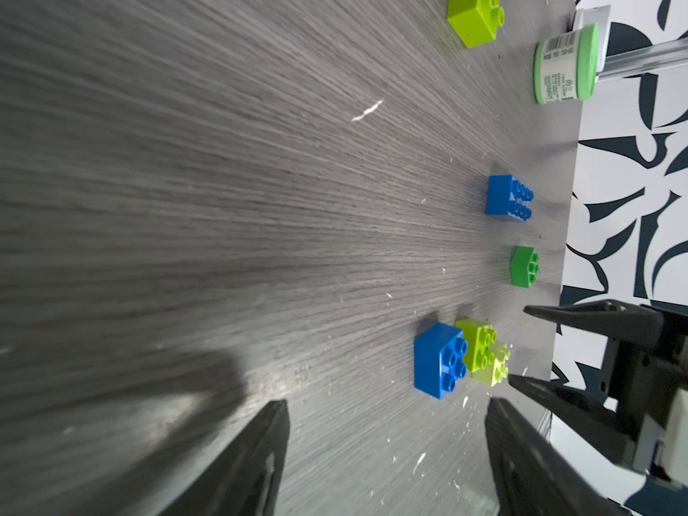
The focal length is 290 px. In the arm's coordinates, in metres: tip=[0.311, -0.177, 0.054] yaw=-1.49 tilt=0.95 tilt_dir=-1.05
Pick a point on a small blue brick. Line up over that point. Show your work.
Small blue brick: pixel (442, 345)
Going straight down, the gripper lands at: (307, 377)
Gap right in the image: about 0.083 m
Gap up in the image: about -0.011 m (as if seen from straight overhead; perspective puts the point's pixel above the landing spot)
Image right, in the arm's axes = (cos(yaw), sin(yaw)) = (cos(-1.49), sin(-1.49)) = (0.081, -0.997)
Image up, in the arm's axes = (-sin(yaw), cos(yaw)) = (0.997, 0.081)
Move = gap right * image right + gap up * image up = 0.083 * (0.081, -0.997) + (-0.011) * (0.997, 0.081) = (-0.004, -0.084) m
Target = tip + move = (0.311, -0.177) + (-0.004, -0.084) = (0.307, -0.261) m
Distance to move = sqrt((-0.004)^2 + (-0.084)^2) = 0.084 m
Lined up to begin with (within 0.02 m)? 0.084 >= 0.02, so no
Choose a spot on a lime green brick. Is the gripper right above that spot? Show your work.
Lime green brick: pixel (474, 17)
Going straight down, the gripper lands at: (307, 377)
Gap right in the image: about 0.108 m
Gap up in the image: about 0.168 m
Image right, in the arm's axes = (cos(yaw), sin(yaw)) = (cos(-1.49), sin(-1.49)) = (0.081, -0.997)
Image up, in the arm's axes = (-sin(yaw), cos(yaw)) = (0.997, 0.081)
Move = gap right * image right + gap up * image up = 0.108 * (0.081, -0.997) + 0.168 * (0.997, 0.081) = (0.176, -0.094) m
Target = tip + move = (0.311, -0.177) + (0.176, -0.094) = (0.487, -0.271) m
Distance to move = sqrt(0.176^2 + (-0.094)^2) = 0.200 m
Lined up (within 0.02 m)? 0.200 >= 0.02, so no
